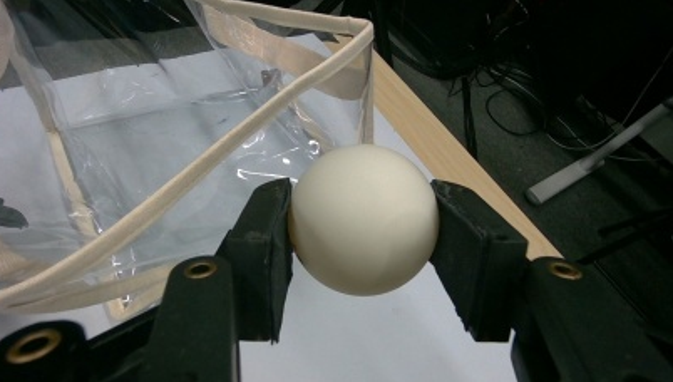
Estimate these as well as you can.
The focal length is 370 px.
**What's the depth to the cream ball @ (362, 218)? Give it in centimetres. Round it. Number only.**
8

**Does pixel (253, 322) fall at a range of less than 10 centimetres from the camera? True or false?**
true

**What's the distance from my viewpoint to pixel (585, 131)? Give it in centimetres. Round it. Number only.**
159

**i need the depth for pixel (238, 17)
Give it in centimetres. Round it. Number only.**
28

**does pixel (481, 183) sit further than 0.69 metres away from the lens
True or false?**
false

